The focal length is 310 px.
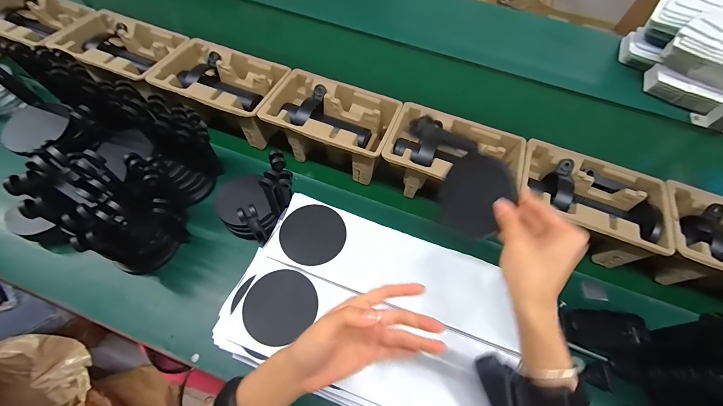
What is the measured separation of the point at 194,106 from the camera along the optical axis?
1.995ft

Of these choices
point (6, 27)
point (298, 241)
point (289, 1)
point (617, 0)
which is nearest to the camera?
point (298, 241)

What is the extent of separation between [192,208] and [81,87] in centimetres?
24.3

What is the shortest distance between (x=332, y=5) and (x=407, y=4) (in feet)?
1.253

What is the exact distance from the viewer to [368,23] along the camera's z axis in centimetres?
156.9

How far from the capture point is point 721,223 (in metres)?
0.484

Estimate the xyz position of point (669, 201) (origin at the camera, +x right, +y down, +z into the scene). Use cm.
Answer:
(48.4, -0.3, 48.4)

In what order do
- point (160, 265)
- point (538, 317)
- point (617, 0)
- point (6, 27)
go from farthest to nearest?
point (617, 0), point (6, 27), point (160, 265), point (538, 317)

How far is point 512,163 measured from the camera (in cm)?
55.6

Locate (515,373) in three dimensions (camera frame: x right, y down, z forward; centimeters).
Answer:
(15.3, 16.9, 30.4)

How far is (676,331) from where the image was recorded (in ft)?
1.374

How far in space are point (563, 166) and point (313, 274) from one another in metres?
0.452

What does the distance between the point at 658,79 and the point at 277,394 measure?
1.048 meters

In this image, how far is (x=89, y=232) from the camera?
14.29 inches

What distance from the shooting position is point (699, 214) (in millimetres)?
493

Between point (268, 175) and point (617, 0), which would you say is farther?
point (617, 0)

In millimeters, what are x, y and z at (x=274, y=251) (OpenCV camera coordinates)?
(-124, 69, 438)

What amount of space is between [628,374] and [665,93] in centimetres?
72.0

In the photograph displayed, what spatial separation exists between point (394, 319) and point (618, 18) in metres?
2.778

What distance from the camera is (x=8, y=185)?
318mm

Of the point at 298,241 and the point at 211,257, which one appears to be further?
the point at 211,257

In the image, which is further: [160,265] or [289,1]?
[289,1]

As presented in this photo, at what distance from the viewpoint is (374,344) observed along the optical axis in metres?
0.315
